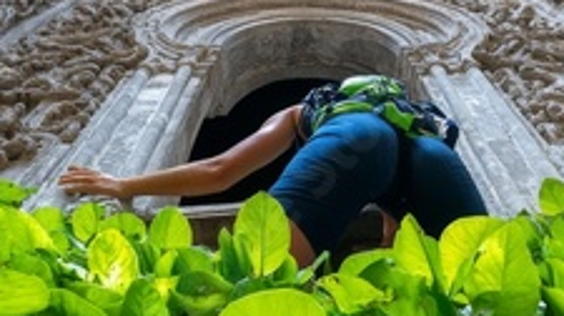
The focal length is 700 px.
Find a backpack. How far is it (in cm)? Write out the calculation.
Location: (379, 104)
Edges: (307, 96), (459, 126)
Size in pixels = √((459 − 307)² + (126 − 96)²) = 155 px
Actual size ≈ 35.4 cm
Depth = focal length × actual size ÷ size in pixels = 700 × 35.4 ÷ 155 = 159.9 cm
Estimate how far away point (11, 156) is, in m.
1.83
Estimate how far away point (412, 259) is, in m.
0.73
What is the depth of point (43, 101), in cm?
213.3
